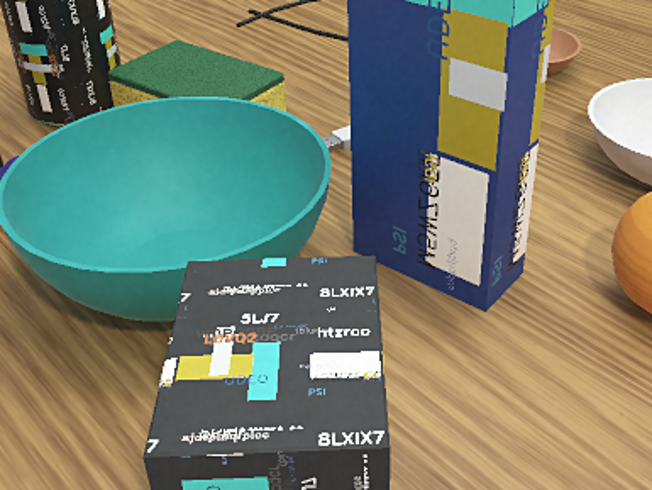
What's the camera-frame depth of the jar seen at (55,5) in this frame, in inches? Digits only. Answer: 21.2
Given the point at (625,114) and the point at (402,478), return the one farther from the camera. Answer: point at (625,114)
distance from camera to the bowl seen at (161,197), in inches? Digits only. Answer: 19.4
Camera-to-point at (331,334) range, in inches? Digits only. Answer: 9.3
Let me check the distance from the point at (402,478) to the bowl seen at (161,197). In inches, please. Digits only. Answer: 9.1
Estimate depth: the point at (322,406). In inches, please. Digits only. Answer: 8.5
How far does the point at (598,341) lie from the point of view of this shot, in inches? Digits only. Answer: 15.9
